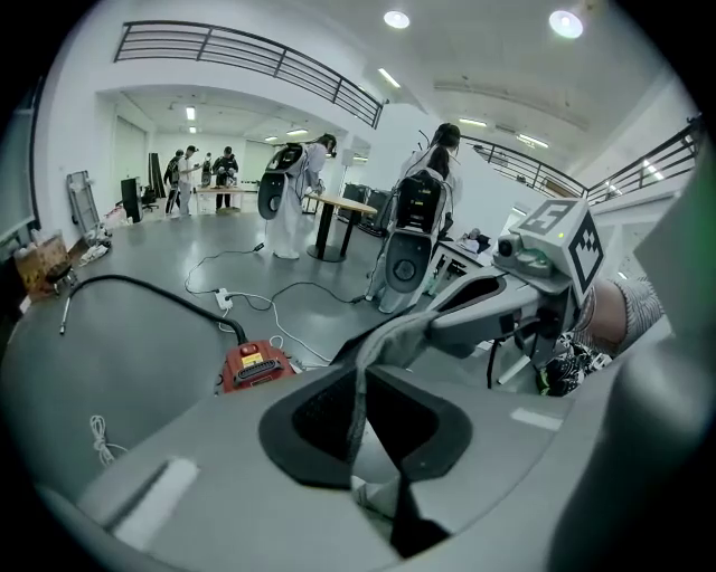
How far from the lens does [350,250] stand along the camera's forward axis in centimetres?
265.7

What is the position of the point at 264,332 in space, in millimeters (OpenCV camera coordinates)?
(-594, 311, 980)

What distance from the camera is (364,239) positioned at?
343.7cm

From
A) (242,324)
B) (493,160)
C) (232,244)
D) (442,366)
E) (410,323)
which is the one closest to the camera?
(410,323)

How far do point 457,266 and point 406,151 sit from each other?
123.36 inches

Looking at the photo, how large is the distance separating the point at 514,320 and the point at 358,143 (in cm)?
571.9

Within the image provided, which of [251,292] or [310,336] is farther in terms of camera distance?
[251,292]

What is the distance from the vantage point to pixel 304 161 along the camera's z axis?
1.38 m

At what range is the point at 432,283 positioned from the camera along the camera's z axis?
6.784 ft

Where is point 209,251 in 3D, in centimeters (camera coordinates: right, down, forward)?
(-165.4, -35.9, 152.2)

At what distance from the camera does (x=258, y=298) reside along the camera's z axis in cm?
120.8

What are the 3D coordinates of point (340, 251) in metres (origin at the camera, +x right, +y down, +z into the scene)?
(-0.244, -0.459, 2.385)

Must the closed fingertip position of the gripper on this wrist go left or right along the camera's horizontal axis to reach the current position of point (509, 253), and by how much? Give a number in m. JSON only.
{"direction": "right", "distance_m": 0.148}

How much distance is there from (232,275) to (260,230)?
4.524ft

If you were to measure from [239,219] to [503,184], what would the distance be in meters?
5.32

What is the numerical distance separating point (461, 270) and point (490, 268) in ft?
11.87

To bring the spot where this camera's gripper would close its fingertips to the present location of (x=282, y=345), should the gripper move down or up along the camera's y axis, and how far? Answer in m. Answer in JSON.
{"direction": "down", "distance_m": 0.325}

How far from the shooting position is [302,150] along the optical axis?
130.6 cm

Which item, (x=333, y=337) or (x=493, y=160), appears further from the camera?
(x=493, y=160)

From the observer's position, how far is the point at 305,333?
1086 mm

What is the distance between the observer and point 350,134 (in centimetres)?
375.1

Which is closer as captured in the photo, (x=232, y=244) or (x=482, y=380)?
(x=482, y=380)

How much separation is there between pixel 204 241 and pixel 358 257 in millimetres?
2123

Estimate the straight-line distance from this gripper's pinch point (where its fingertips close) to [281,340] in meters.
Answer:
1.03

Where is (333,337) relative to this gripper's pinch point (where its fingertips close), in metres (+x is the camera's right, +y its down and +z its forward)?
(-0.172, 0.321, 1.020)

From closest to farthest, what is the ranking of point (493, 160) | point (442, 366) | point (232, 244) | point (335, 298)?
1. point (442, 366)
2. point (335, 298)
3. point (232, 244)
4. point (493, 160)

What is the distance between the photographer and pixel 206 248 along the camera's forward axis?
5.118ft
